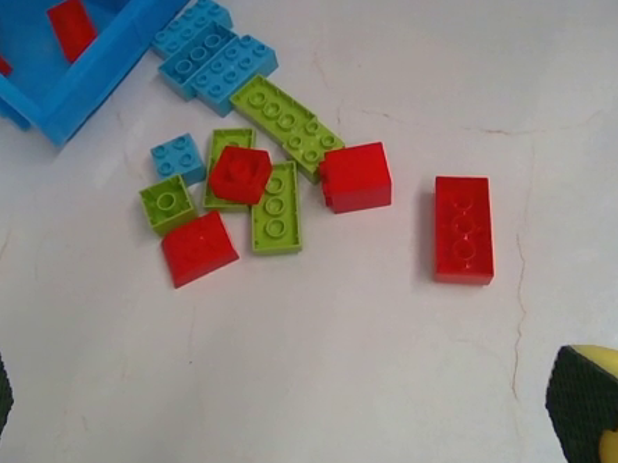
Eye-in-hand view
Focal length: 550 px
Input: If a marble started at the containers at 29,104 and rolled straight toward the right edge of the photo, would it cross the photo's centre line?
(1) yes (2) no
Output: 1
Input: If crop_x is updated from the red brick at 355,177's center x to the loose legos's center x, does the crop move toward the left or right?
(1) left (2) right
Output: 1
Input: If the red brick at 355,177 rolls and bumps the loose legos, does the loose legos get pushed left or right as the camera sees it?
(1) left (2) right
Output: 1
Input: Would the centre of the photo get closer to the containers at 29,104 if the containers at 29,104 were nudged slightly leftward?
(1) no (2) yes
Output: 1
